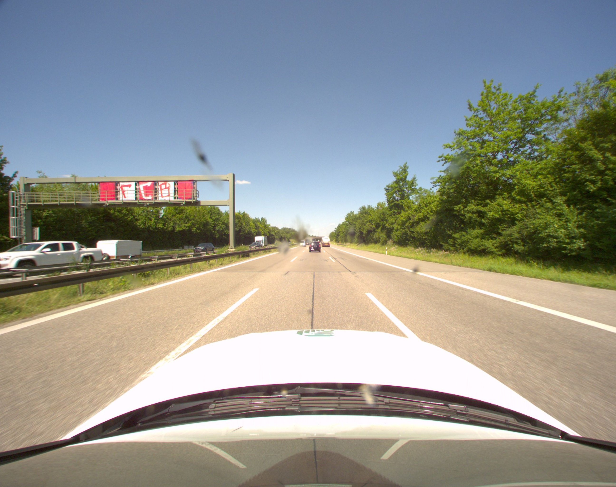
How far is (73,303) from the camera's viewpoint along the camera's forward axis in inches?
230

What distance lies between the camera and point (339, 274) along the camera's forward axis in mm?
10618

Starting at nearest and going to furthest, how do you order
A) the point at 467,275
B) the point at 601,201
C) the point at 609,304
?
the point at 609,304, the point at 467,275, the point at 601,201

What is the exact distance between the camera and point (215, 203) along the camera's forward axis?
2259cm

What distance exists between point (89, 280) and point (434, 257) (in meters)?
21.3

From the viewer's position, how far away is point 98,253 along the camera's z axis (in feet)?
50.8

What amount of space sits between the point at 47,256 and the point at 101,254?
7149mm

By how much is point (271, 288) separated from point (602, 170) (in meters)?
18.1

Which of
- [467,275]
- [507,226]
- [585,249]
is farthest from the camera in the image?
[507,226]

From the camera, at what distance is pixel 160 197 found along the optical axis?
74.1 feet

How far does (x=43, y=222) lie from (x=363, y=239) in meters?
60.9

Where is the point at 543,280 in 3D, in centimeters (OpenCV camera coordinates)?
(900, 145, 896)

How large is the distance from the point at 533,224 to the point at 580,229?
137 inches

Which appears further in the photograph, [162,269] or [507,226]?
[507,226]

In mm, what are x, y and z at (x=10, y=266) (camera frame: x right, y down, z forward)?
(-10780, 869, 8222)

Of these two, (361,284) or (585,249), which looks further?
(585,249)

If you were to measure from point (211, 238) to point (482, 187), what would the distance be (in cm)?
6327

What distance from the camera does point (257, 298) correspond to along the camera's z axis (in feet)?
20.3

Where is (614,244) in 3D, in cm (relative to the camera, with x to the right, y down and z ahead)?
(1393, 9, 1063)

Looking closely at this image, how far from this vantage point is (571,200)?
1269 centimetres

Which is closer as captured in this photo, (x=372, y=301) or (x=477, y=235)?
(x=372, y=301)

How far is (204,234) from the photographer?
2412 inches

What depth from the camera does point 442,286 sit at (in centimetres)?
770
